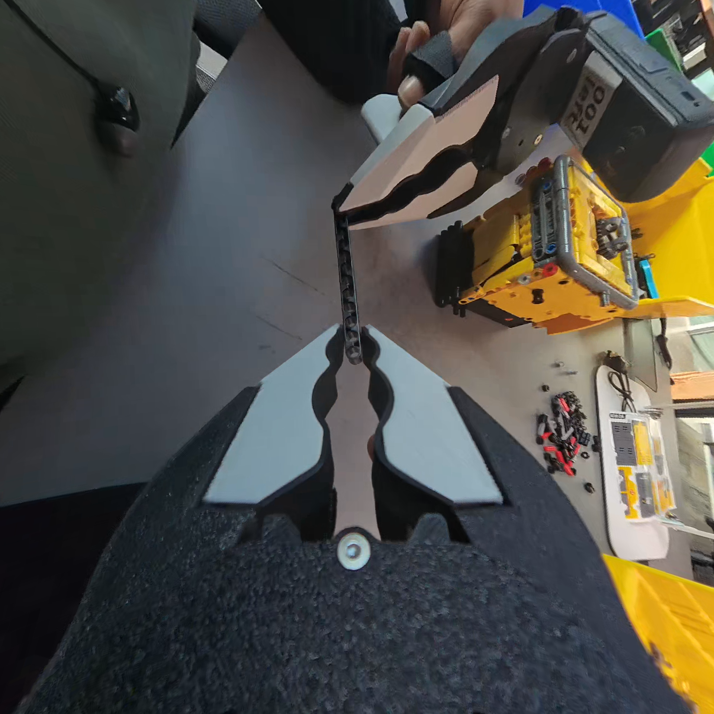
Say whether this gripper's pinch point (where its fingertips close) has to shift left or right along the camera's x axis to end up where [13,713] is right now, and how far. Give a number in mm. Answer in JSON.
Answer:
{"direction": "left", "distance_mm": 111}

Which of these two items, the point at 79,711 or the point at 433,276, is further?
the point at 433,276

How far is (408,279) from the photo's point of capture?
0.817 feet

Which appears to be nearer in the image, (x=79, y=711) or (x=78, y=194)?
(x=79, y=711)

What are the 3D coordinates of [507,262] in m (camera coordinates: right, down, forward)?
(0.106, -0.067, 0.212)

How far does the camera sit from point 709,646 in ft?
0.89

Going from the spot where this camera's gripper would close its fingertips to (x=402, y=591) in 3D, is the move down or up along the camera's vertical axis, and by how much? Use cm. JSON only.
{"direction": "down", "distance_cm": 5.1}

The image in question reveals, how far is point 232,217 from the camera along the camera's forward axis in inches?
7.19

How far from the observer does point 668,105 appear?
0.14 m

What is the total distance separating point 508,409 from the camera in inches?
11.25

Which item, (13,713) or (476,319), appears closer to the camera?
(13,713)

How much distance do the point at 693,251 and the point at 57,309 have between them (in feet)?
2.47

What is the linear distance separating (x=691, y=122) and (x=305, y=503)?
0.22 meters

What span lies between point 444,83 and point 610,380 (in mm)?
413

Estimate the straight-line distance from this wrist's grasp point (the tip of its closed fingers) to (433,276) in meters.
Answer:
0.14

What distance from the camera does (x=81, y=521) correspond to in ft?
0.38

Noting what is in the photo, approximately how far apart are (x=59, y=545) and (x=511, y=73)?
0.29 meters

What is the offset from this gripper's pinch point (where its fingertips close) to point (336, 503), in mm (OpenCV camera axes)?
(-13, 104, 30)

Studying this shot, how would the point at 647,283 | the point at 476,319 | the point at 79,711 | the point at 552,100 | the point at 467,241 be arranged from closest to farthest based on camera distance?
1. the point at 79,711
2. the point at 552,100
3. the point at 467,241
4. the point at 476,319
5. the point at 647,283

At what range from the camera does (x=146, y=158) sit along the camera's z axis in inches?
5.27

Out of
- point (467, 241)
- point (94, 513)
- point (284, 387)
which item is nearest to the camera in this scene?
point (284, 387)

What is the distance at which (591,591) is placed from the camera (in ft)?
0.17

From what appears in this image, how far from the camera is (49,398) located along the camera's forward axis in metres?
0.13

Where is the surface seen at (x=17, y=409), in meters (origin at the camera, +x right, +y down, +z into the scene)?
(-0.139, 0.021, 0.123)

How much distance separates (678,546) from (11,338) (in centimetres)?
72.0

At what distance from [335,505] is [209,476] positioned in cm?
13.3

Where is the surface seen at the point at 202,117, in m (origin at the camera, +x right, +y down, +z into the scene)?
(-0.094, -0.147, 0.183)
